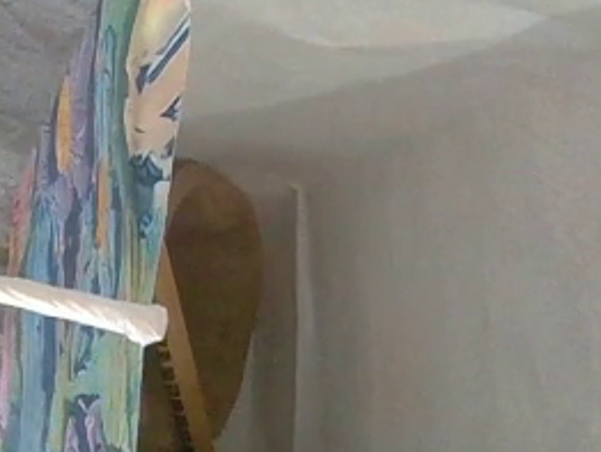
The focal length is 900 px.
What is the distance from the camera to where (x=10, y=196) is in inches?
14.92

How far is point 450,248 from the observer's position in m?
0.263

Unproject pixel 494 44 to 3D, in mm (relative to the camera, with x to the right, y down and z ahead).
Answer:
(42, -40, 203)

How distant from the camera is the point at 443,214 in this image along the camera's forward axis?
0.873ft

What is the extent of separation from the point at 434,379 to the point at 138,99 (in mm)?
166

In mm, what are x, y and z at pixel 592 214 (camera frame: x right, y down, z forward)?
(66, -3, 212)

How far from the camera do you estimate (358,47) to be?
0.213 m

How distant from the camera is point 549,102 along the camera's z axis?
216mm

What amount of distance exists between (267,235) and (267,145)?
2.69 inches

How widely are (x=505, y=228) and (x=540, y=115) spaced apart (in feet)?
0.108

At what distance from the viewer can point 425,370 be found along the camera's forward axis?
27.6 cm

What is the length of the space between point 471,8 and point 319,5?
0.102 ft

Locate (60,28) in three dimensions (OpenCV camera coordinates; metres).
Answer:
(-0.108, -0.089, 0.398)

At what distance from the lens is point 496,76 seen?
8.67 inches

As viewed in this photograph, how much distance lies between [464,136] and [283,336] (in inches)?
5.82

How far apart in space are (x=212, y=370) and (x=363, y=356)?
0.284 feet

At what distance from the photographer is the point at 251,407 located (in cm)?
38.2

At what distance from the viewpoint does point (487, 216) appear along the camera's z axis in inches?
9.66

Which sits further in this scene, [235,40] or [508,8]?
[235,40]
